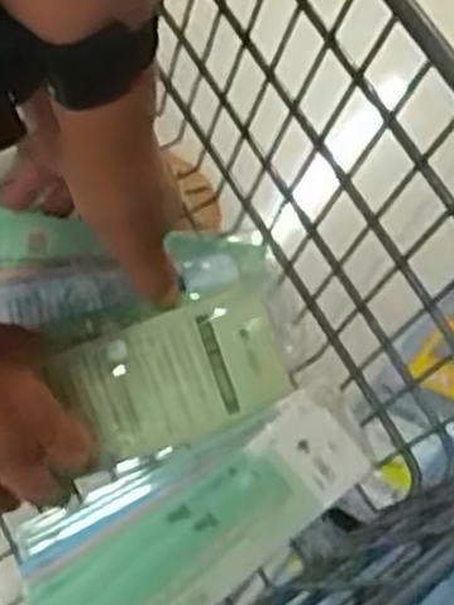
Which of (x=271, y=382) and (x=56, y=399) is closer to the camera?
(x=56, y=399)

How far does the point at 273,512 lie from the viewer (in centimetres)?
51.2

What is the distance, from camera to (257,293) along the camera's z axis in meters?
0.54

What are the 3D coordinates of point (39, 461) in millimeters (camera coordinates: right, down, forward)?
(-96, 81, 467)

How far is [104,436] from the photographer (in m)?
0.53

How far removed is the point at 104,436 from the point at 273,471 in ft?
0.32

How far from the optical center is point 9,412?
434 mm

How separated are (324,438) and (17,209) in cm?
22.3

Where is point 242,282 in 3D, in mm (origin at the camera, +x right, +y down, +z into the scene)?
(8, -12, 540)

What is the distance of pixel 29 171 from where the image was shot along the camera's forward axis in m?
0.54

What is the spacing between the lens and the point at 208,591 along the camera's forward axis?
508 millimetres

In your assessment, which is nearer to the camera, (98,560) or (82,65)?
(82,65)

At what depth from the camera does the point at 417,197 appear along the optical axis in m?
1.06

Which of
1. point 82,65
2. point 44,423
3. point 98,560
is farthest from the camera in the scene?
point 98,560

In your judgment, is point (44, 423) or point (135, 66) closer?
point (135, 66)

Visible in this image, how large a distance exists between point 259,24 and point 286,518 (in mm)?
264

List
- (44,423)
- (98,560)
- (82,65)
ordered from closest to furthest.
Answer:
(82,65)
(44,423)
(98,560)

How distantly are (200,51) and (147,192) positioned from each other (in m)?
0.12

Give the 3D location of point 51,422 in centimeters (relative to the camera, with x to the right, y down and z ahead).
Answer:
(-8.9, 6.1, 46.2)

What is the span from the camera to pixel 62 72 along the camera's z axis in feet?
1.22

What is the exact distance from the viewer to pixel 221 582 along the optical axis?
1.671ft

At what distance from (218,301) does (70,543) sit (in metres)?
0.16

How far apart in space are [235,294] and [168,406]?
75 millimetres
